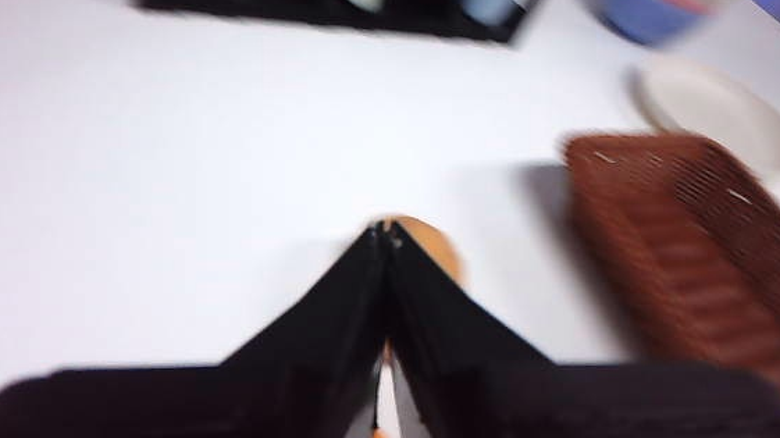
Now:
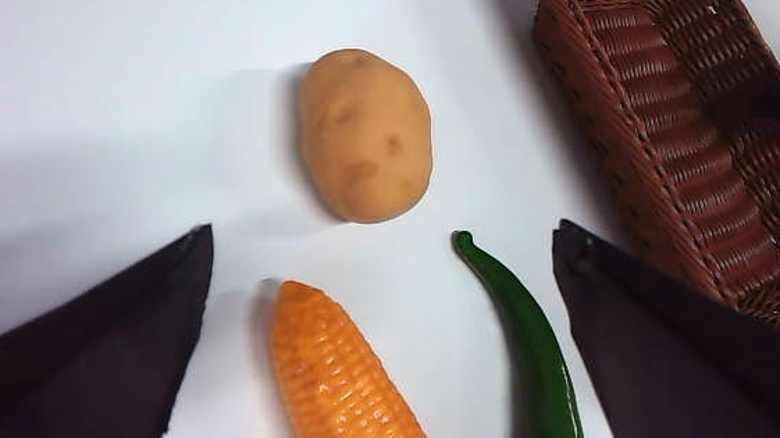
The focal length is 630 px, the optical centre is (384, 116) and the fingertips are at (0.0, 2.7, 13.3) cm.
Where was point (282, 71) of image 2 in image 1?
[334, 238]
